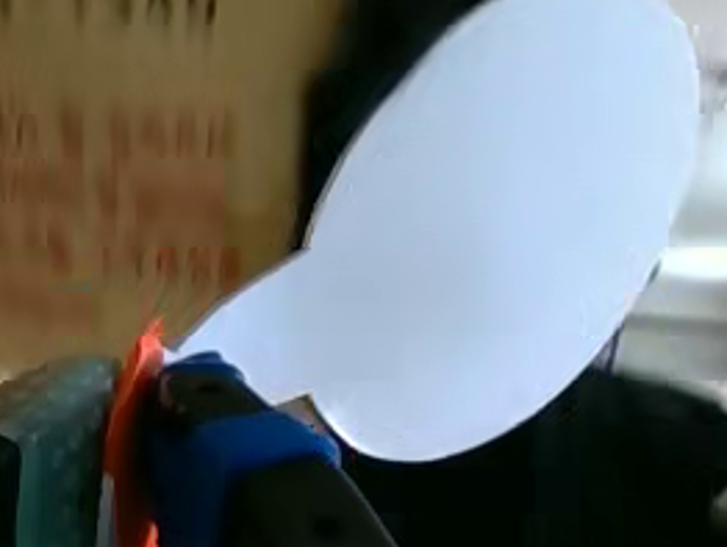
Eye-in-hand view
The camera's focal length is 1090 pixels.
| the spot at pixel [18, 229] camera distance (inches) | 5.6 |
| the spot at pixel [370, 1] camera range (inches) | 4.4 |
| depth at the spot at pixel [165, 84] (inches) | 4.9 |
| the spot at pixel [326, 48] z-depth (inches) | 4.6 |
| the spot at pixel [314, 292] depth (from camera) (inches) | 5.5 |
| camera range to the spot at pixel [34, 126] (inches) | 5.2 |
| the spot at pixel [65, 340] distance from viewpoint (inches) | 5.9 |
